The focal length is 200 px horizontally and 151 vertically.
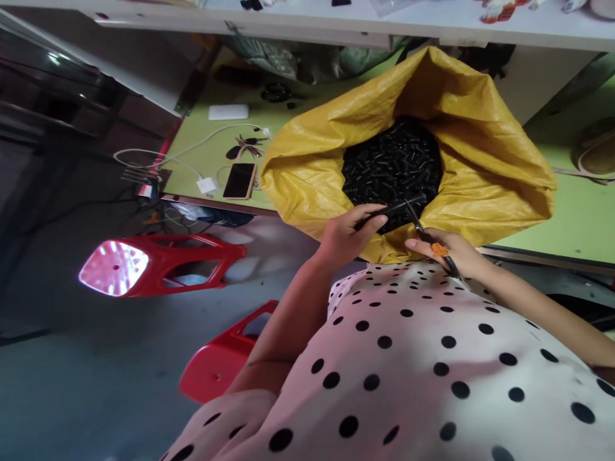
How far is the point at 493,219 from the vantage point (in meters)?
0.31

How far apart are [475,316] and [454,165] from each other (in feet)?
1.24

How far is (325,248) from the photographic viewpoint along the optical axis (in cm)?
28.9

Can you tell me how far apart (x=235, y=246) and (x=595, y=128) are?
78.61 inches

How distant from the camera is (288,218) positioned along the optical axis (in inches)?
16.35

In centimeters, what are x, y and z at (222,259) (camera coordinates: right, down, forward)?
(-55.7, 27.1, 177.0)

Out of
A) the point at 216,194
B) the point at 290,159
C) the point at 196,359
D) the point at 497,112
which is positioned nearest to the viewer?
the point at 497,112

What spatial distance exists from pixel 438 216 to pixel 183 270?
222.1 centimetres

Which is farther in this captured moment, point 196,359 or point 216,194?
point 196,359

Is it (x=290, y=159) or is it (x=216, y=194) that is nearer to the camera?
(x=290, y=159)

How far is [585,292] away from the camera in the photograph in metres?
0.83

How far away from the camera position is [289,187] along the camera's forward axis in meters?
0.41

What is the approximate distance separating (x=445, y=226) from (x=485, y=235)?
88mm

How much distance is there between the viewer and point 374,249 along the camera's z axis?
0.41m

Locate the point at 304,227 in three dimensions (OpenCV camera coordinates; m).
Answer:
(-0.003, -0.007, 0.424)

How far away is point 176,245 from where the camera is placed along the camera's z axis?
1.96 metres

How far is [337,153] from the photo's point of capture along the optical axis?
444mm

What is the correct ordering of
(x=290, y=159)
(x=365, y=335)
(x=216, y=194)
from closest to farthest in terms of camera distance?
1. (x=365, y=335)
2. (x=290, y=159)
3. (x=216, y=194)

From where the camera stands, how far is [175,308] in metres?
1.90

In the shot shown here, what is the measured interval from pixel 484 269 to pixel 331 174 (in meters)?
0.36

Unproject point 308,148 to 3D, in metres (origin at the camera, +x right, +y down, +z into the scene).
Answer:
(0.003, -0.179, 0.355)

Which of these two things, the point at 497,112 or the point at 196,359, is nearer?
the point at 497,112

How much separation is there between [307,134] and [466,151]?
0.999ft
